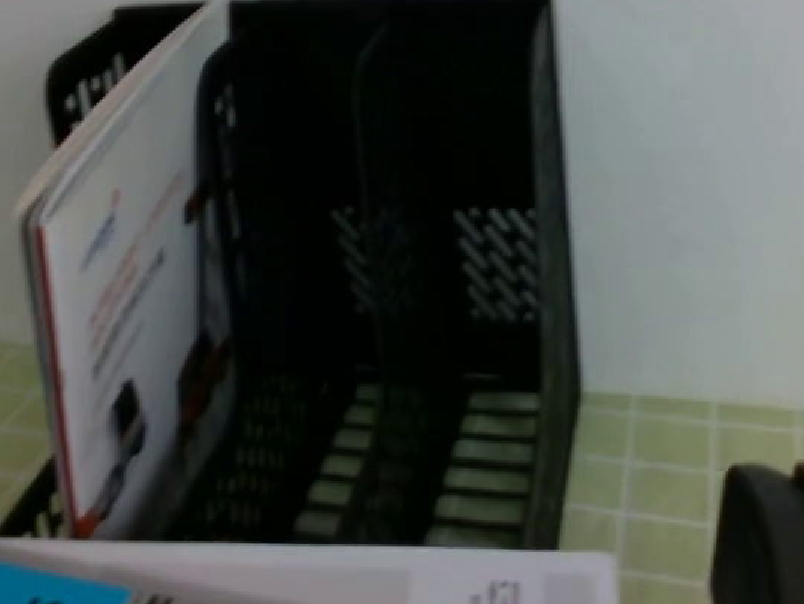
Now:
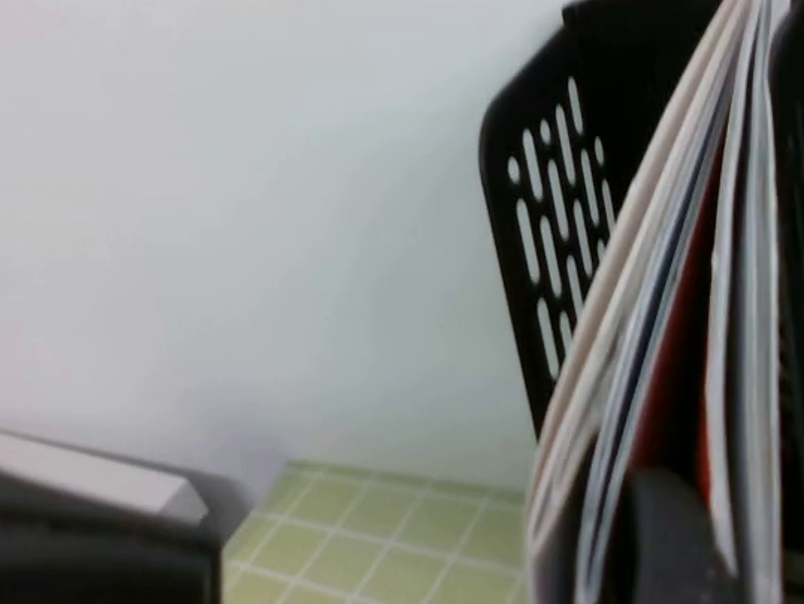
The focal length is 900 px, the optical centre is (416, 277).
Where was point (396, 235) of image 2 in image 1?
[3, 120]
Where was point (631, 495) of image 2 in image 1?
on the gripper
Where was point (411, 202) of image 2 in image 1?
[16, 95]
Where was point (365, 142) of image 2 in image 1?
out of view
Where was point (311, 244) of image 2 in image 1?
out of view
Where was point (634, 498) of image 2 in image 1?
on the gripper
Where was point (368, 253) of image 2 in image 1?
out of view
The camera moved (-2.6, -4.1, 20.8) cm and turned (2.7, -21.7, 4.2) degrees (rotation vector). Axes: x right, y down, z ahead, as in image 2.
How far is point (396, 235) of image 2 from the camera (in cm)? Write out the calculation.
Match in image 1: (3, 120)
Lens distortion: small
Without the rotation = (3, 120) rotated by (-2.7, 21.7, -4.2) degrees = (363, 192)
Disparity in y = 192 - 235 = -43 px
Pixels from centre = 192 - 277 = -85 px
Depth = (focal length · move down - pixels from centre · move ahead) / disparity = (900 · (-4.1) - (-85) · 20.8) / (-43) = (-3690 - (-1768)) / (-43) = -1922 / (-43) = 44.7 cm
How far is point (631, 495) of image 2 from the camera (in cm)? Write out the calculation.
Match in image 1: it moves with the camera, so can't triangulate
Estimated depth ≈ 10.3 cm
